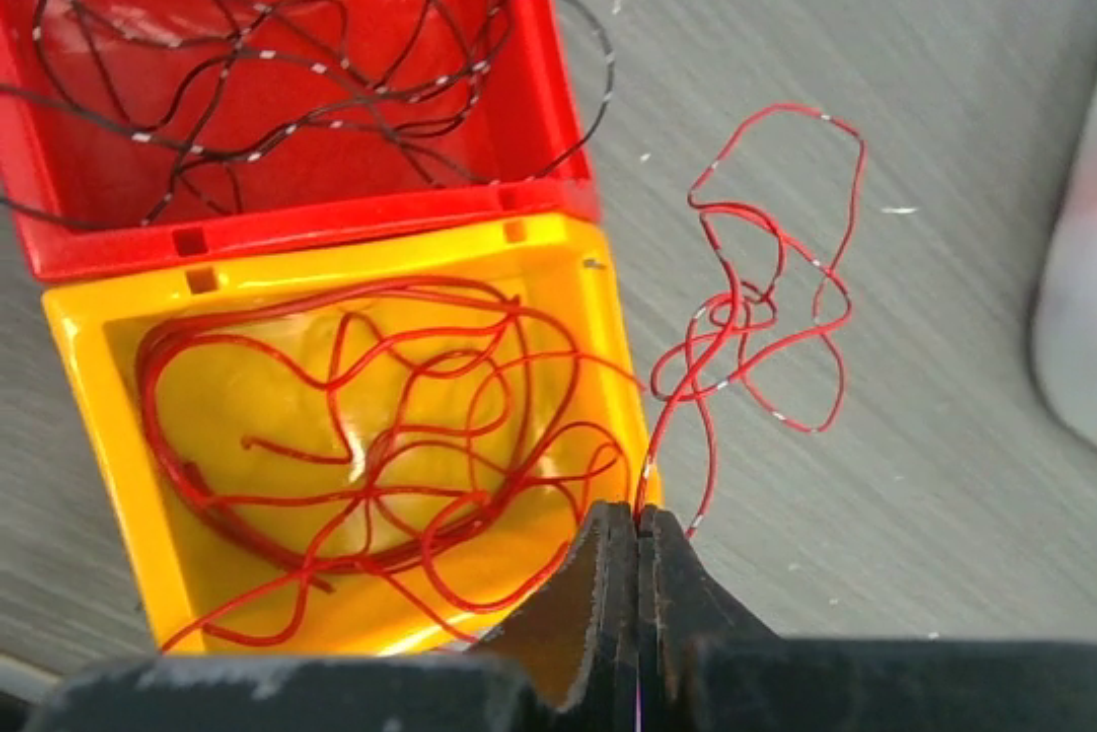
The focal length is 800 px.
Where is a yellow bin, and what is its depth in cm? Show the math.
Position in the image: (240, 420)
Edge pixels: (108, 487), (640, 408)
Size in pixels = sqrt((640 - 108)**2 + (487 - 408)**2) = 538 px
Physical size ~ 16.9 cm
Distance from the camera = focal length * physical size / size in pixels = 800 * 16.9 / 538 = 25.1 cm
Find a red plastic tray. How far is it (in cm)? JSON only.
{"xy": [47, 147], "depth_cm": 19.2}
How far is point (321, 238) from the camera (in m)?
0.22
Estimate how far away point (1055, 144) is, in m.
0.49
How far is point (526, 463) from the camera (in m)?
0.32
